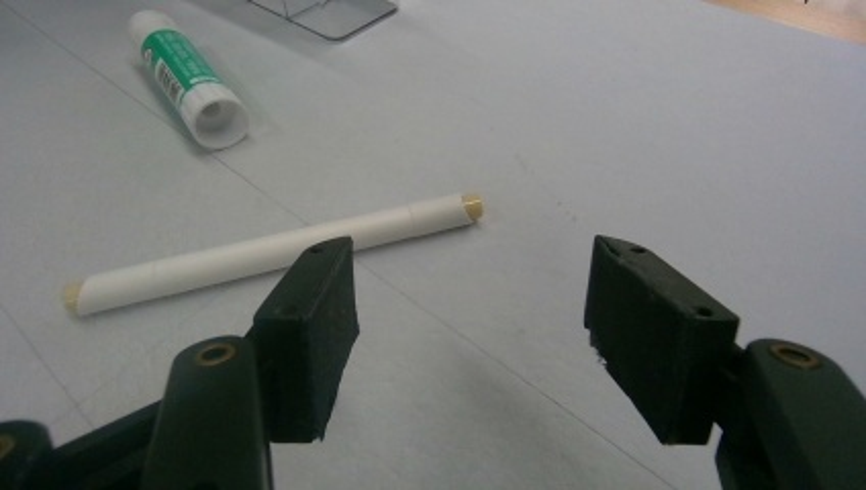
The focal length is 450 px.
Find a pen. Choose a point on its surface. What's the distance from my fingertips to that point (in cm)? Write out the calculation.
Where the fingertips would meet: pixel (467, 270), depth ≈ 11.2 cm
Pen: pixel (270, 252), depth ≈ 15.6 cm
Ahead = object depth - fingertip depth = 15.6 - 11.2 = 4.4 cm
Right of the fingertips ≈ -6.6 cm
Down from the fingertips ≈ -0.4 cm
Total distance = √(ahead² + right² + down²) = √(4.4² + (-6.6)² + (-0.4)²) = 7.9 cm
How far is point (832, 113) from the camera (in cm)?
22.6
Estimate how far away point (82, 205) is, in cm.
18.2
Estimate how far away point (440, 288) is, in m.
0.161
